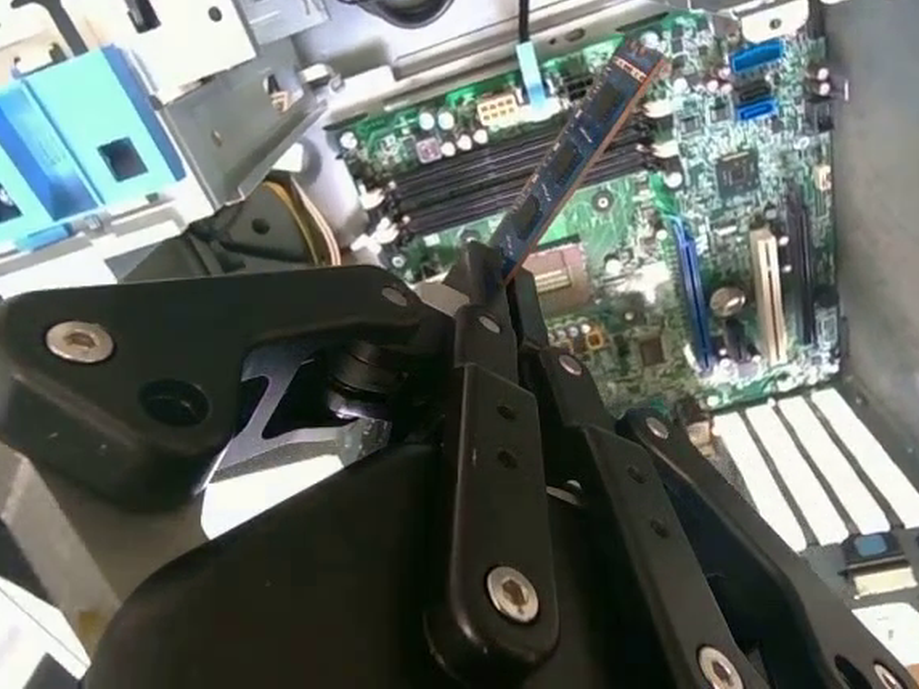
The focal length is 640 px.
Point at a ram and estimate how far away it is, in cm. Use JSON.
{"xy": [584, 151], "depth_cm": 14.0}
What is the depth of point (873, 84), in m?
0.278
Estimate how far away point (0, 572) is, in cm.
7.5
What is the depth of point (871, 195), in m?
0.307
